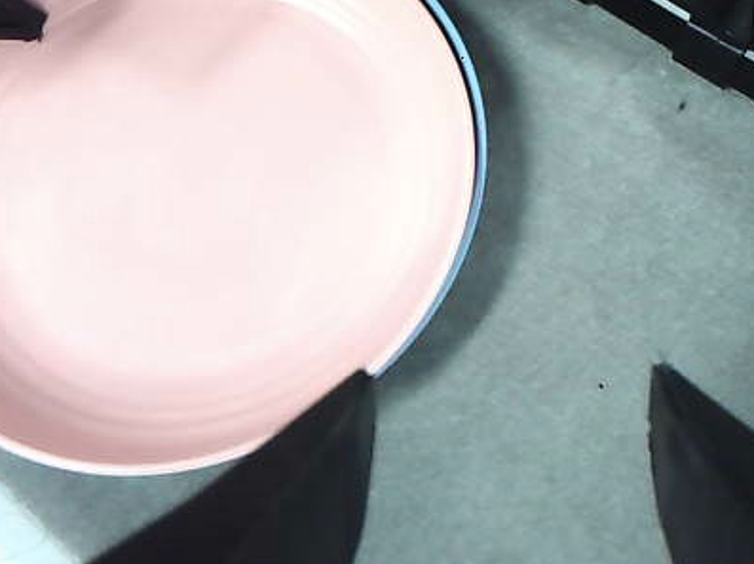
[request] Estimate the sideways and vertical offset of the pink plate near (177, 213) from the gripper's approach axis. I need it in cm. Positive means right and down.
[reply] [-12, 5]
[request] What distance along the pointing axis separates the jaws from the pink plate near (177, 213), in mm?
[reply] 187
